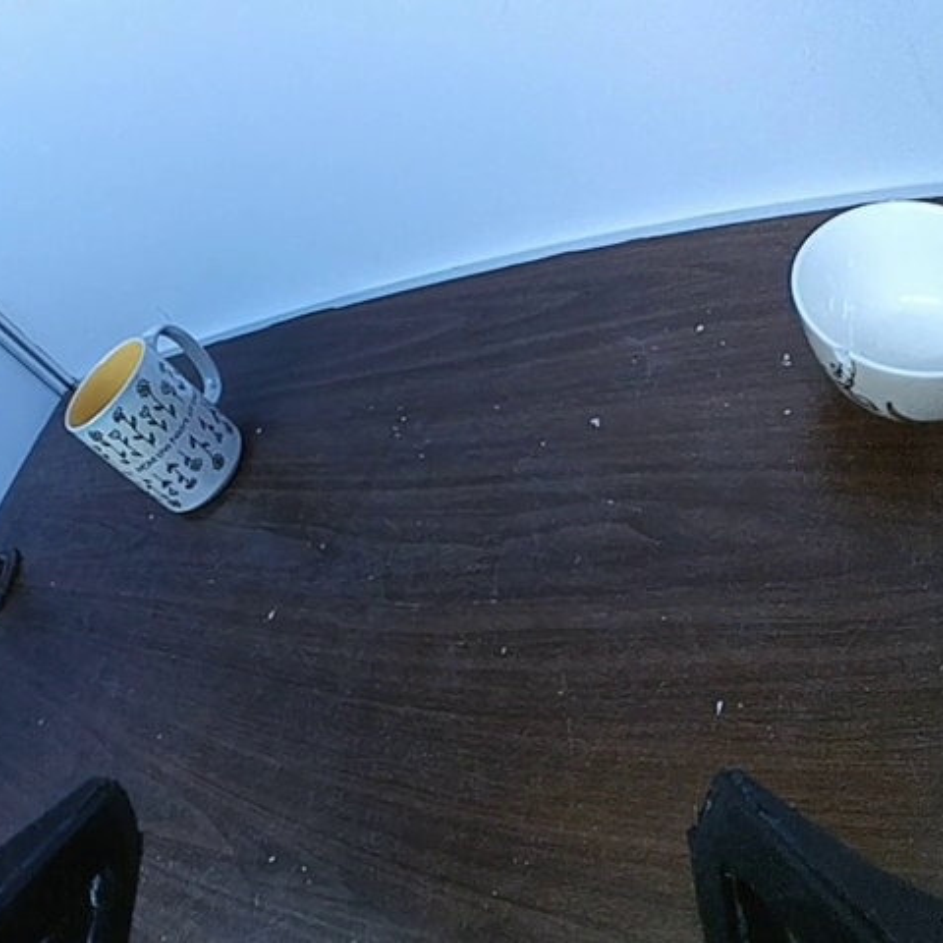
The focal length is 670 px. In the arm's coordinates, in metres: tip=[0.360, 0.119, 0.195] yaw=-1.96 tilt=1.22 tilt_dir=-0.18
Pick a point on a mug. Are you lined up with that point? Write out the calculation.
Mug: at (156, 427)
Spot straight below the gripper: (647, 892)
Gap right in the image ≈ -0.255 m
Gap up in the image ≈ 0.305 m
Image right, in the arm's axes = (cos(yaw), sin(yaw)) = (cos(-1.96), sin(-1.96)) = (-0.379, -0.925)
Image up, in the arm's axes = (-sin(yaw), cos(yaw)) = (0.925, -0.379)
Move = gap right × image right + gap up × image up = -0.255 × (-0.379, -0.925) + 0.305 × (0.925, -0.379) = (0.379, 0.120) m
Target = tip + move = (0.360, 0.119) + (0.379, 0.120) = (0.739, 0.239) m
Length of the move = √(0.379² + 0.120²) = 0.398 m
Lined up (within 0.02 m)? 0.398 ≥ 0.02, so no
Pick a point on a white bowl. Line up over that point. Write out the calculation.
White bowl: at (908, 289)
Spot straight below the gripper: (647, 892)
Gap right in the image ≈ 0.210 m
Gap up in the image ≈ 0.224 m
Image right, in the arm's axes = (cos(yaw), sin(yaw)) = (cos(-1.96), sin(-1.96)) = (-0.379, -0.925)
Image up, in the arm's axes = (-sin(yaw), cos(yaw)) = (0.925, -0.379)
Move = gap right × image right + gap up × image up = 0.210 × (-0.379, -0.925) + 0.224 × (0.925, -0.379) = (0.128, -0.279) m
Target = tip + move = (0.360, 0.119) + (0.128, -0.279) = (0.488, -0.160) m
Length of the move = √(0.128² + (-0.279)²) = 0.307 m
Already lined up (within 0.02 m)? 0.307 ≥ 0.02, so no
